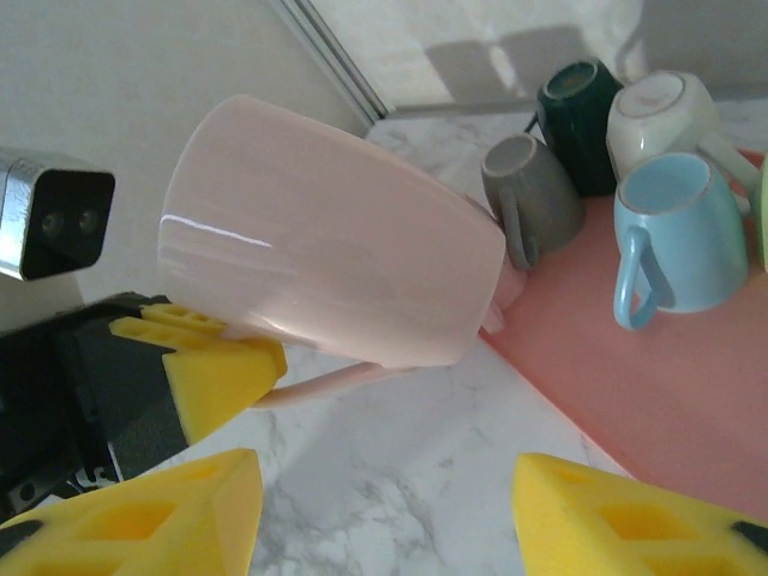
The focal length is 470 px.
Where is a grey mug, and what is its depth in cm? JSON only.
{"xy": [528, 193], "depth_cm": 41.6}
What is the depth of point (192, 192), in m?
0.137
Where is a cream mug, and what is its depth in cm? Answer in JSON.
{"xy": [666, 120], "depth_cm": 33.9}
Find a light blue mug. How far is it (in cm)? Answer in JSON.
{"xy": [672, 234], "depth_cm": 31.0}
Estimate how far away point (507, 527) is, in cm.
35.5
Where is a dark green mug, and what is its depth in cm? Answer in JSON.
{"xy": [582, 108], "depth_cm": 40.3}
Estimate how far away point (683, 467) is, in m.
0.311
